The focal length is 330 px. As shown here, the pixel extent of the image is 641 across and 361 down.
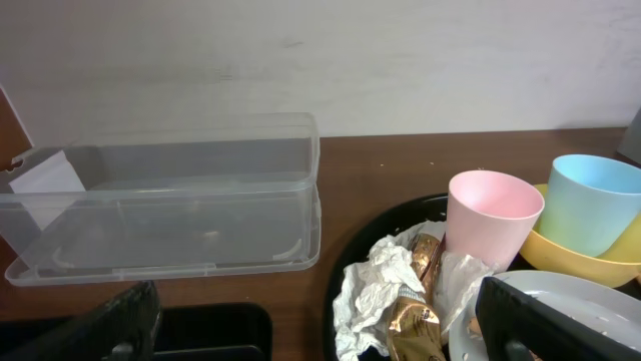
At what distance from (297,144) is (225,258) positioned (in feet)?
0.658

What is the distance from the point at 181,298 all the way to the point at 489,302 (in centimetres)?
28.7

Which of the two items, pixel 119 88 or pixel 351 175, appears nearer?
pixel 351 175

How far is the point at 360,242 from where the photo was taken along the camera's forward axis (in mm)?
338

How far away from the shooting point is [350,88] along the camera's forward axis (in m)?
0.581

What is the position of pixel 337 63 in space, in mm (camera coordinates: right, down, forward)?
(27, -201, 559)

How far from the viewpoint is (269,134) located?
1.542 ft

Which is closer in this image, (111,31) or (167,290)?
(167,290)

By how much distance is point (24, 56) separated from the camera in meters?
0.547

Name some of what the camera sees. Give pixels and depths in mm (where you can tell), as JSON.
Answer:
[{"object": "pink cup", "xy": [491, 215]}, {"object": "clear tub", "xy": [161, 215]}, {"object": "yellow bowl", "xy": [581, 265], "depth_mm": 283}, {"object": "crumpled napkin", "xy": [376, 292], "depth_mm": 267}, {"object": "scuffed white wall", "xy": [351, 60], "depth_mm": 557}, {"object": "blue cup", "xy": [596, 202], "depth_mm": 287}]

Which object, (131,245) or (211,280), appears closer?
(211,280)

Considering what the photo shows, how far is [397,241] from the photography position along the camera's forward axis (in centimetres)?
34.5

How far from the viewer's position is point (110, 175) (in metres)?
0.461

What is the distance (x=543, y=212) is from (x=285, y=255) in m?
0.273

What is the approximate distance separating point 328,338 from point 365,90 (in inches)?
17.60

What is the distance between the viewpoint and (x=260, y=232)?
1.136 ft

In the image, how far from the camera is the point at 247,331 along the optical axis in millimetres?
254

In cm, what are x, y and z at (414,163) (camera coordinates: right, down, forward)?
(14.8, -2.7, 51.8)
